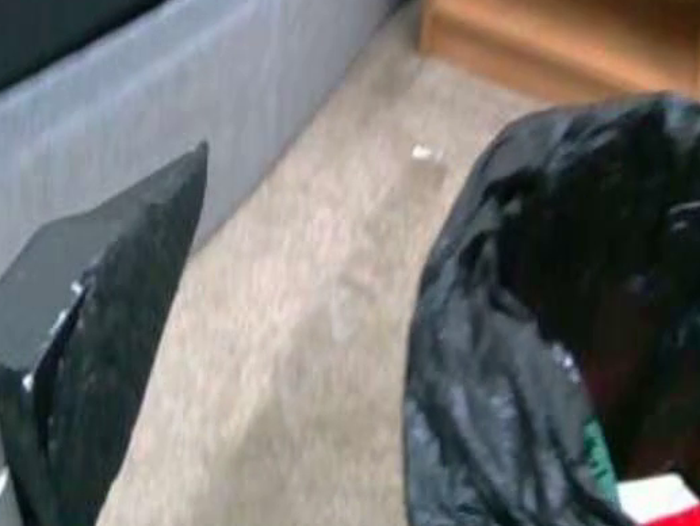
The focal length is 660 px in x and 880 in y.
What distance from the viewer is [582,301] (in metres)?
0.387

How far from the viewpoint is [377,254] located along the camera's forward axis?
69.2cm

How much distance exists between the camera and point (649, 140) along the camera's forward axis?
0.345m

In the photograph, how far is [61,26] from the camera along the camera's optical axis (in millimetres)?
485

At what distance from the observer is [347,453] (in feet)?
1.779

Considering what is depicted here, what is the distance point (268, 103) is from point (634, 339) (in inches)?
17.33

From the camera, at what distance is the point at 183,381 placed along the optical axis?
569mm

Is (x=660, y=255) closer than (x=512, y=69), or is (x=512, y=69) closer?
(x=660, y=255)

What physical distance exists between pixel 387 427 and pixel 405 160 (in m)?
0.314

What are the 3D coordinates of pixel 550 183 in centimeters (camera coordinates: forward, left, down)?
(31.6, -9.8, -2.9)

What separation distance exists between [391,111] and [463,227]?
635 mm

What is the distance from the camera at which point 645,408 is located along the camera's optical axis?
407 mm

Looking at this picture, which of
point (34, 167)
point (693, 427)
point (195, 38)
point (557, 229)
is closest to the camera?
point (557, 229)

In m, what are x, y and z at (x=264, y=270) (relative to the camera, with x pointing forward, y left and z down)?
(0.661, 0.082, 0.004)

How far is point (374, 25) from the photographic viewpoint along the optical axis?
0.968 m

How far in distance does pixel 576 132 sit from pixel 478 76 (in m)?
0.664

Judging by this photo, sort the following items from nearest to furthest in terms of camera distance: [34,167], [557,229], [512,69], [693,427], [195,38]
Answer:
[557,229] → [693,427] → [34,167] → [195,38] → [512,69]

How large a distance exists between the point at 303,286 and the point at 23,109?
27.8cm

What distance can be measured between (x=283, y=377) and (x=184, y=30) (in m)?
0.237

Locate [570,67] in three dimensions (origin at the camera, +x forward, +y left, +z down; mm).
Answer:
(890, -310, -205)

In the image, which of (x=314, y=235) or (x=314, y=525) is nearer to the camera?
(x=314, y=525)

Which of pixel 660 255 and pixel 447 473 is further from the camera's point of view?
pixel 660 255

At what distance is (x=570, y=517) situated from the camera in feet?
0.626
